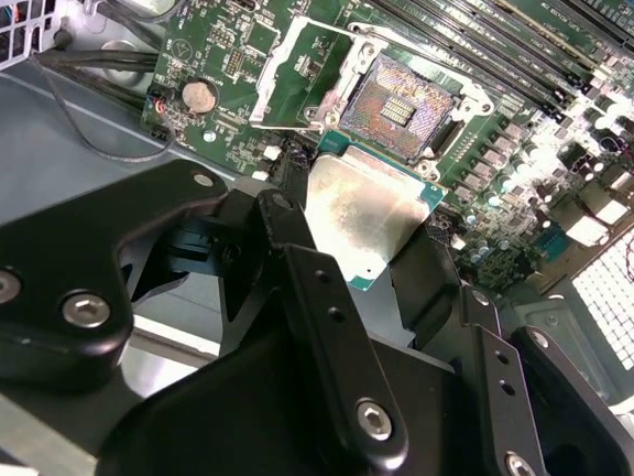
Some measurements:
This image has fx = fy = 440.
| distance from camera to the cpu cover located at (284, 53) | 24.9 cm |
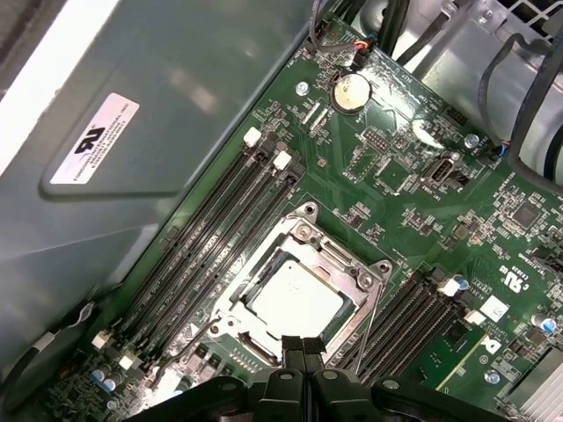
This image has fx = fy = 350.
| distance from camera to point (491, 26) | 20.2 cm |
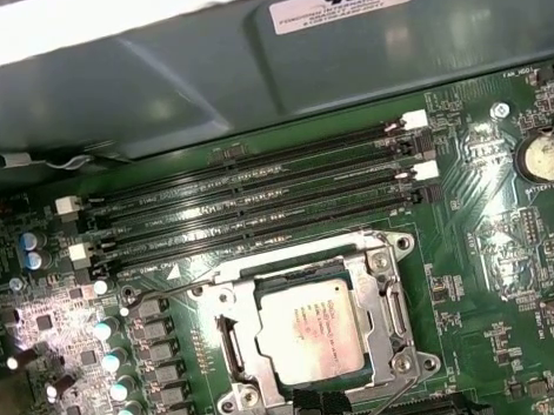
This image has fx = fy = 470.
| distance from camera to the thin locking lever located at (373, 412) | 20.3 cm |
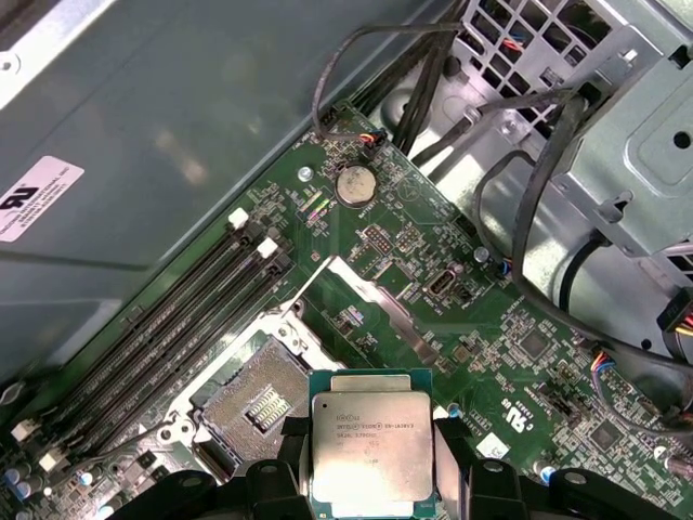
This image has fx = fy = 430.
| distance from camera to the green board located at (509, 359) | 21.9 cm |
